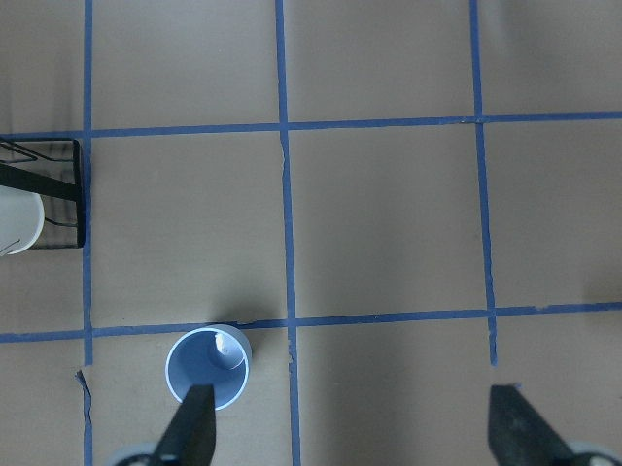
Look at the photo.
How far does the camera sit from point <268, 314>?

~54 centimeters

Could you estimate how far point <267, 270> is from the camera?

~54 centimeters

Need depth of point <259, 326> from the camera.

~54 centimeters

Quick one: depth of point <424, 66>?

~57 centimeters

